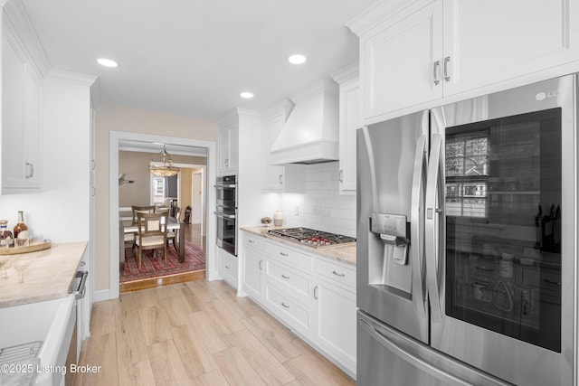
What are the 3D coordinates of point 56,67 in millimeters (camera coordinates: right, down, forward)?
(-1998, -1079, 2459)

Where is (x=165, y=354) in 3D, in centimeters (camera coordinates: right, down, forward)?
(-104, 135, 240)

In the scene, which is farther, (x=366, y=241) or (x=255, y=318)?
(x=255, y=318)

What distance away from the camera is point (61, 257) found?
207 centimetres

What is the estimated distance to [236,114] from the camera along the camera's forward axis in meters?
3.72

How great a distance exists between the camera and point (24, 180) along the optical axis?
1950 millimetres

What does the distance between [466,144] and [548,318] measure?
0.66m

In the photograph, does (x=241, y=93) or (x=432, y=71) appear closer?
(x=432, y=71)

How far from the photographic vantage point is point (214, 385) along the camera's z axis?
202cm

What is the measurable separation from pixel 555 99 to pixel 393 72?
2.52ft

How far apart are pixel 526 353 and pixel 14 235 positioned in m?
3.24

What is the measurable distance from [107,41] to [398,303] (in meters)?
2.56

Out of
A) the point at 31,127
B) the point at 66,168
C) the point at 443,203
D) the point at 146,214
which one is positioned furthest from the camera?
the point at 146,214

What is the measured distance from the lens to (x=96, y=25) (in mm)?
1874

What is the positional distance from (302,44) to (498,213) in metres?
1.70

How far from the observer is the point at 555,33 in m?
0.98

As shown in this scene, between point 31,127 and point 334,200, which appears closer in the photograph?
point 31,127

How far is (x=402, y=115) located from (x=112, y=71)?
2.53 m

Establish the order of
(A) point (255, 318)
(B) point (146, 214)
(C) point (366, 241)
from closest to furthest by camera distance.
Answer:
(C) point (366, 241) → (A) point (255, 318) → (B) point (146, 214)

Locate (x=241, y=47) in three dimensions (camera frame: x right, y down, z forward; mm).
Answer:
(-362, -1091, 2146)

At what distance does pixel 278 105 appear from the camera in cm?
347

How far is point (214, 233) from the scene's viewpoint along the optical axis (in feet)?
14.3

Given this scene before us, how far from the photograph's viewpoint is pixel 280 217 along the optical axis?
383cm
